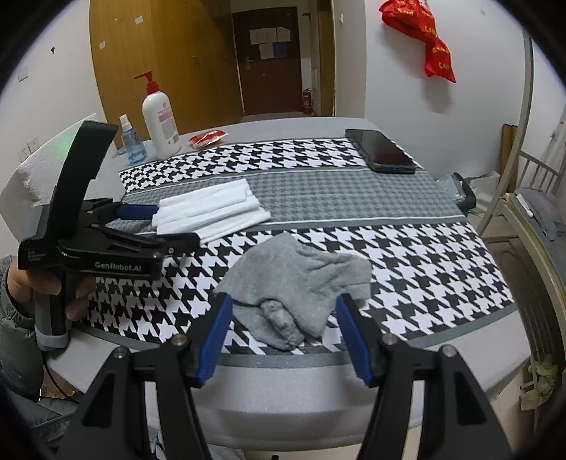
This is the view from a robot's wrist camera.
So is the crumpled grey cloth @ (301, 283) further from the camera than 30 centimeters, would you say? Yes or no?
no
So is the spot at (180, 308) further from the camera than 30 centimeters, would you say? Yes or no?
no
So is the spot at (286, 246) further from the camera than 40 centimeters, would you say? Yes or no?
no
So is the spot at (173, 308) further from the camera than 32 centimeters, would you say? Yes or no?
no
